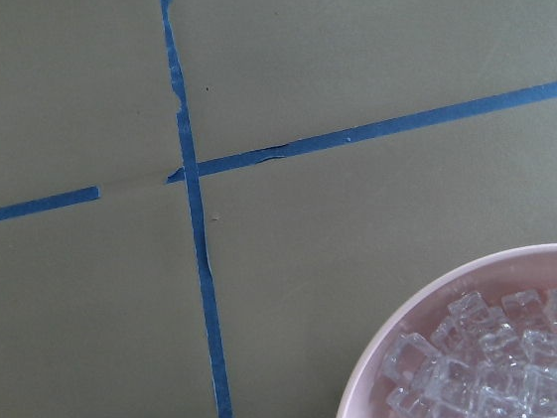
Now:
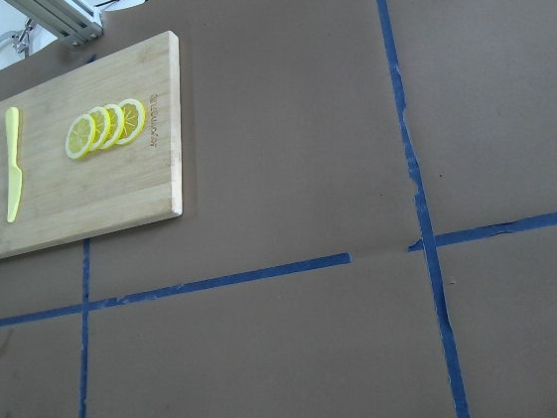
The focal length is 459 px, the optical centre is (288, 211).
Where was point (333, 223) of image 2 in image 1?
[79, 150]
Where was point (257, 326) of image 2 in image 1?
out of view
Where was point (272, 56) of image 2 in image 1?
out of view
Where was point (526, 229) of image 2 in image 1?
[297, 154]
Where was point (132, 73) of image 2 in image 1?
out of view
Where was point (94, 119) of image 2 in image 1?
out of view
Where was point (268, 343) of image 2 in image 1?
out of view
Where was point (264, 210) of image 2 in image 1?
out of view
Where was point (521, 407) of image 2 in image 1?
[281, 358]
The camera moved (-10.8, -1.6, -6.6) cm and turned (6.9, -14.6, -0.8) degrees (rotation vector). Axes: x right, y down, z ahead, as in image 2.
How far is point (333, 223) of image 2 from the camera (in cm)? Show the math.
Match in image 1: (79, 150)
Lens distortion: small
Without the rotation = (79, 150) rotated by (-6.9, 14.6, 0.8) degrees = (210, 207)
Disparity in x = 210 − 333 = -123 px
Pixels from centre = 210 − 288 = -78 px
Depth = (focal length × move right − pixels from centre × move ahead) / disparity = (459 × (-10.8) − (-78) × (-6.6)) / (-123) = (-4957.2 − 514.8) / (-123) = -5472 / (-123) = 44.5 cm
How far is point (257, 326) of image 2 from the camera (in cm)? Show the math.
Match in image 1: out of view, so can't triangulate
Depth by eye ≈ 44.8 cm
